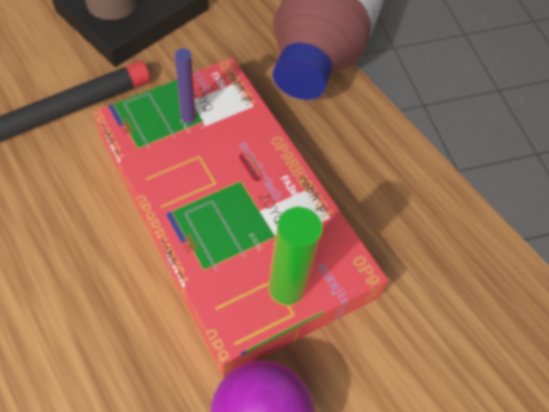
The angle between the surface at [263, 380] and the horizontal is 25°.
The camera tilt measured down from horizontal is 59°.
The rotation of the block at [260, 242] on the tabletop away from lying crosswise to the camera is 61°.
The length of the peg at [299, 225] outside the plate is 0.06 m.
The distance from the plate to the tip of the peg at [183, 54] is 0.05 m.
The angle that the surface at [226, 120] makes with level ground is 0°.
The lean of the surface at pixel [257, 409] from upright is 79°.
